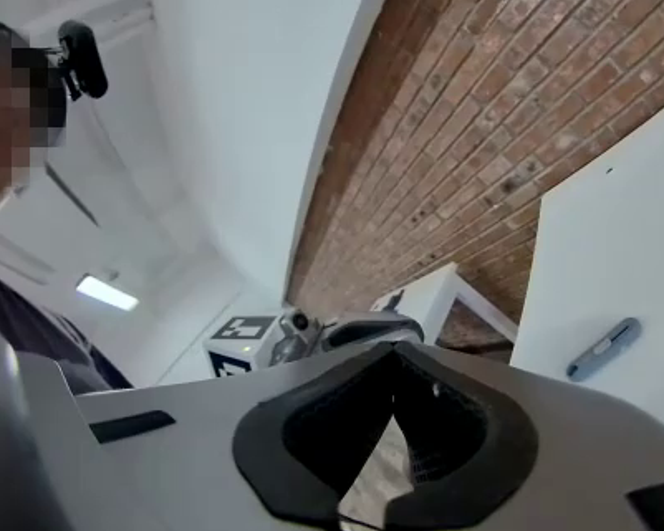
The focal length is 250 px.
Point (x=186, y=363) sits 3779 millimeters from the camera.
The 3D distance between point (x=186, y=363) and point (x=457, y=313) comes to 4096 millimeters.
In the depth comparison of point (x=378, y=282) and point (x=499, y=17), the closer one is point (x=499, y=17).
